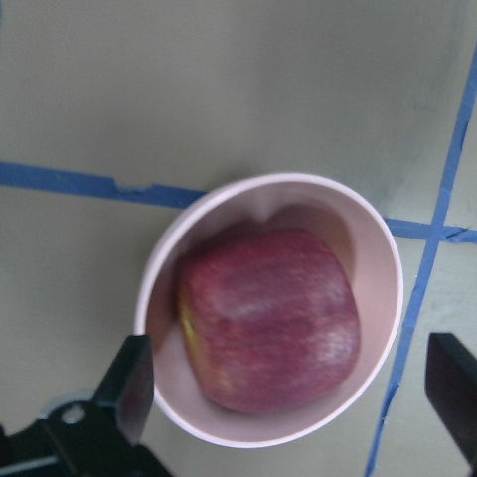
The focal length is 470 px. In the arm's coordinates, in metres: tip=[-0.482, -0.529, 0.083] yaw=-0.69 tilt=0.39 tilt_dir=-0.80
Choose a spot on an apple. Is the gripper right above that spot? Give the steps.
Apple: pixel (267, 310)
Where the gripper would land: (257, 317)
Error right in the image ≈ 0.004 m
Error up in the image ≈ 0.002 m
Image right, in the arm's axes = (cos(yaw), sin(yaw)) = (cos(-0.69), sin(-0.69)) = (0.771, -0.637)
Image up, in the arm's axes = (-sin(yaw), cos(yaw)) = (0.637, 0.771)
Move = error right × image right + error up × image up = 0.004 × (0.771, -0.637) + 0.002 × (0.637, 0.771) = (0.004, -0.001) m
New position = tip + move = (-0.482, -0.529) + (0.004, -0.001) = (-0.478, -0.530) m
Length of the move = √(0.004² + (-0.001)²) = 0.004 m
Lined up (within 0.02 m)? 0.004 < 0.02, so yes
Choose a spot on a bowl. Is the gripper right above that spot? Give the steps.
Bowl: pixel (311, 203)
Where the gripper would land: (257, 317)
Error right in the image ≈ 0.036 m
Error up in the image ≈ 0.040 m
Image right, in the arm's axes = (cos(yaw), sin(yaw)) = (cos(-0.69), sin(-0.69)) = (0.771, -0.637)
Image up, in the arm's axes = (-sin(yaw), cos(yaw)) = (0.637, 0.771)
Move = error right × image right + error up × image up = 0.036 × (0.771, -0.637) + 0.040 × (0.637, 0.771) = (0.053, 0.008) m
New position = tip + move = (-0.482, -0.529) + (0.053, 0.008) = (-0.429, -0.521) m
Length of the move = √(0.053² + 0.008²) = 0.054 m
Lined up (within 0.02 m)? 0.054 ≥ 0.02, so no
